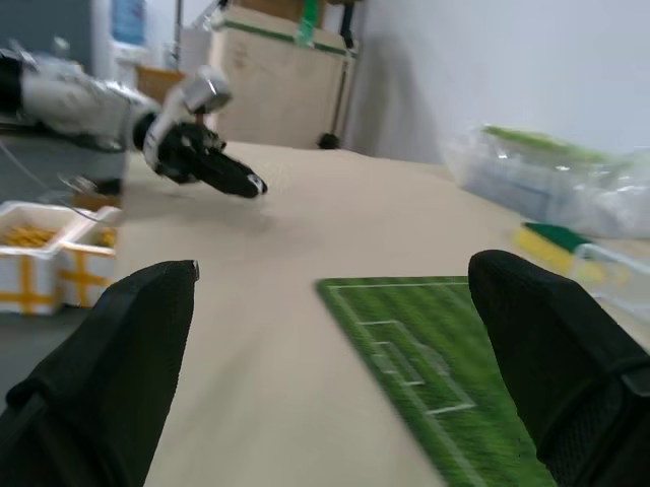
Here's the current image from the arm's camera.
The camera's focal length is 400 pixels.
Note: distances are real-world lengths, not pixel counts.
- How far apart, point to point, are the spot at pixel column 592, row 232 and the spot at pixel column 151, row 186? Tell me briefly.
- Just about 622 mm.
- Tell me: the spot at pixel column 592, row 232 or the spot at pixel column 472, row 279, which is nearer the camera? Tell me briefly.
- Going with the spot at pixel column 472, row 279.
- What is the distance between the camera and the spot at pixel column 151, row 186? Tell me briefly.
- It's roughly 441 mm from the lens.
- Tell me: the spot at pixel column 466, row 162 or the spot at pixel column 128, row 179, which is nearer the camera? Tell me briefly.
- The spot at pixel column 128, row 179 sits closer.
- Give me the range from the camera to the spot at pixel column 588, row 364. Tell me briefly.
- Estimated at 61 mm.
